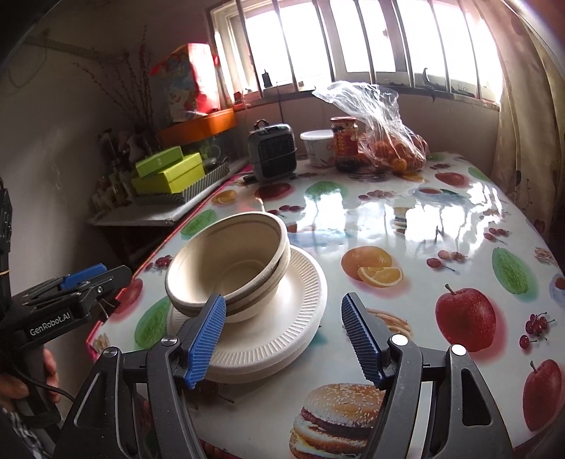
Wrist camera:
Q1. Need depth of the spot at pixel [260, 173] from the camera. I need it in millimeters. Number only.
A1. 505

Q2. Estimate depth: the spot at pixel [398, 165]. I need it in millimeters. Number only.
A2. 440

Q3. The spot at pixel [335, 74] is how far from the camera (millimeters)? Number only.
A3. 579

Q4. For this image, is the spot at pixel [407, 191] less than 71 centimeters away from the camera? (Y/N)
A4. Y

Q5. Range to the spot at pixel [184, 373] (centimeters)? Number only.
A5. 6.3

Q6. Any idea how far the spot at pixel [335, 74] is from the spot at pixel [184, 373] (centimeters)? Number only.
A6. 84.2

